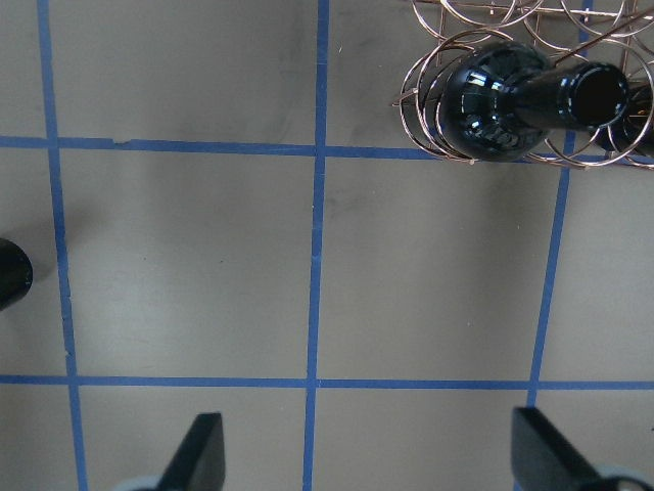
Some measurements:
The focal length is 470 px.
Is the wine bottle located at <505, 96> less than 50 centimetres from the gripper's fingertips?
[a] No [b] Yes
b
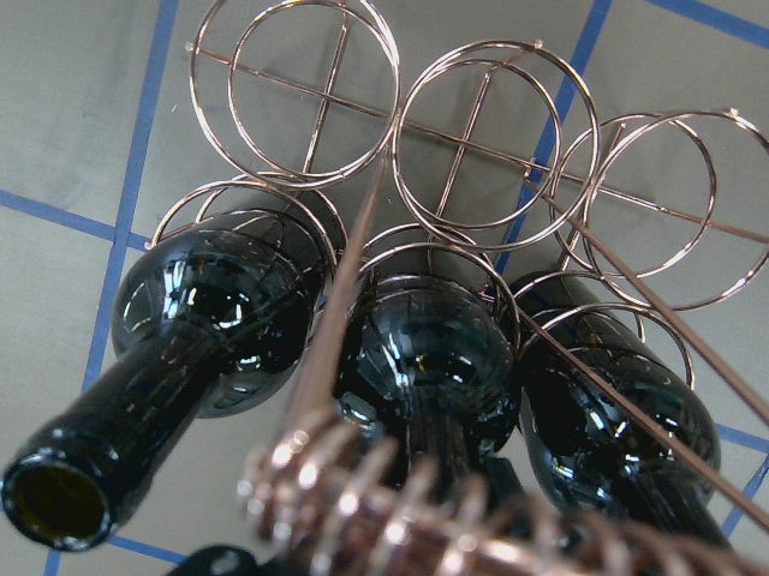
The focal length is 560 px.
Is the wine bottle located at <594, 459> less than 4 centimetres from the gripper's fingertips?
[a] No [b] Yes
a
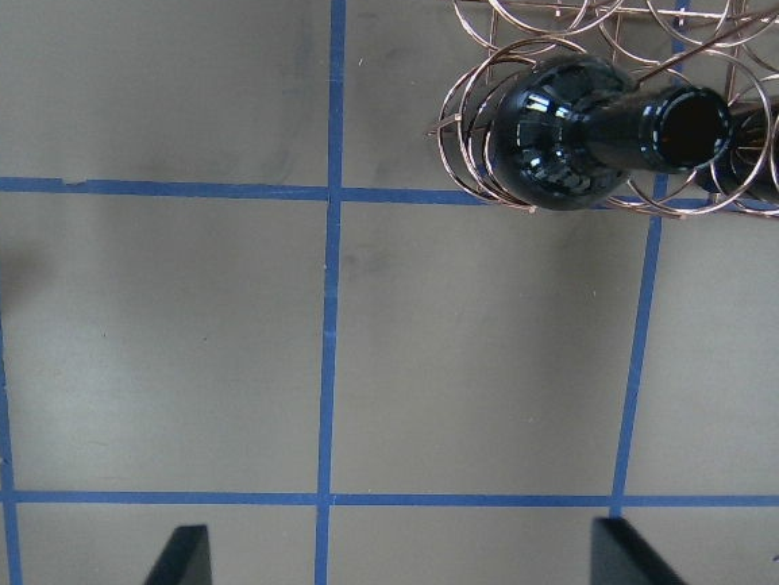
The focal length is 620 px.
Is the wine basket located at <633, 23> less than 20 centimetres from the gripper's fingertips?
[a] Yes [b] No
b
